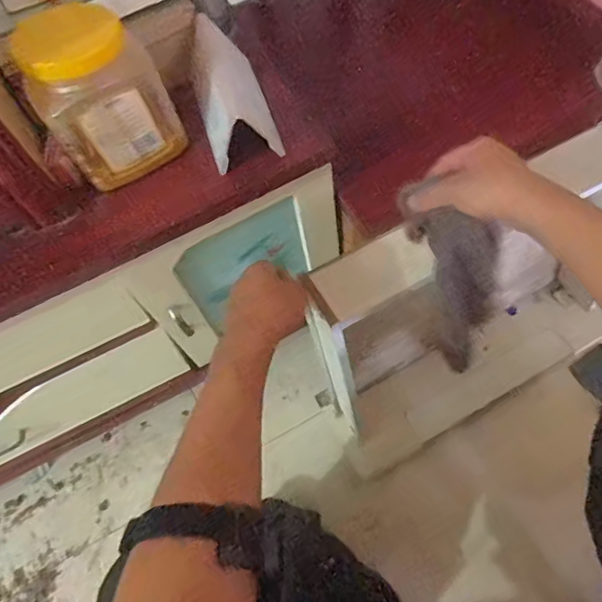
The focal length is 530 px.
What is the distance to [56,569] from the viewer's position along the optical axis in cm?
82.3

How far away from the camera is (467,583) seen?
72.8cm

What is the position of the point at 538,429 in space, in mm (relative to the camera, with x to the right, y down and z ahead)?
(384, 204, 839)

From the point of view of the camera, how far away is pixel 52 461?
89.1cm

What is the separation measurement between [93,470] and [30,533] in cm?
11.9

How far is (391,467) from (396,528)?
0.271 feet

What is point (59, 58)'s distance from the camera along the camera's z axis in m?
0.427

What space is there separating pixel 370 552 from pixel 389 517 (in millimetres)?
54

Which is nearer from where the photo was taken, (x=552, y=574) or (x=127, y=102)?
(x=127, y=102)

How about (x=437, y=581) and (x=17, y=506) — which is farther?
(x=17, y=506)

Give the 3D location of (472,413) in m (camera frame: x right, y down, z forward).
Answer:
(0.278, 0.179, 0.844)

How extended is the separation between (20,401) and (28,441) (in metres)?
0.061

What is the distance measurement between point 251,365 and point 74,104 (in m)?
0.269

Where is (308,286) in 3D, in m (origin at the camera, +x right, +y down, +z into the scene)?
(0.010, -0.017, 0.574)

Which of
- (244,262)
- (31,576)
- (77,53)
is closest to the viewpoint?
(77,53)

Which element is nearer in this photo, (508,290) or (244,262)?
(244,262)

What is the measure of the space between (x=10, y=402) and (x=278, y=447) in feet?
1.268

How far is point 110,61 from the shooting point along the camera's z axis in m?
0.447

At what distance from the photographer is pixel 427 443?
821mm

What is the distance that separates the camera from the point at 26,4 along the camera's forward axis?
50.7 cm

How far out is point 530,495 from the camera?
80.5 centimetres

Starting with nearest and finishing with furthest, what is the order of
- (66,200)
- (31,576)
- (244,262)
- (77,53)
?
1. (77,53)
2. (66,200)
3. (244,262)
4. (31,576)

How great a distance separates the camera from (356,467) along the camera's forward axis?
78.6 centimetres
